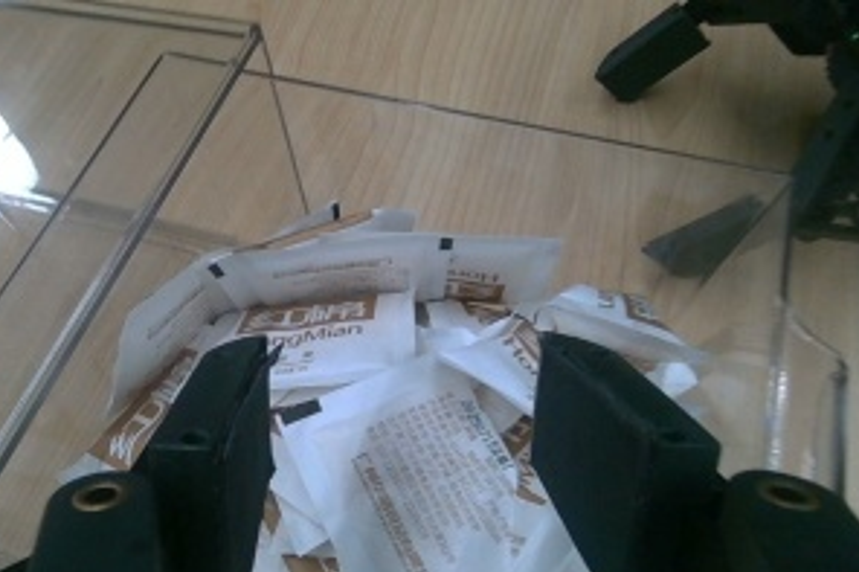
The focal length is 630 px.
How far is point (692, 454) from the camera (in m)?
0.070
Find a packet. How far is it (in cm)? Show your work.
Location: (410, 471)
Edges: (340, 562), (508, 453)
Size in pixels = √((508 − 340)² + (562 − 453)²) = 200 px
Physical size ≈ 4.6 cm
Distance from the camera = focal length × physical size ÷ size in pixels = 630 × 4.6 ÷ 200 = 14.5 cm
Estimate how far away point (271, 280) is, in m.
0.188
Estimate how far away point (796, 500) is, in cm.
6.5
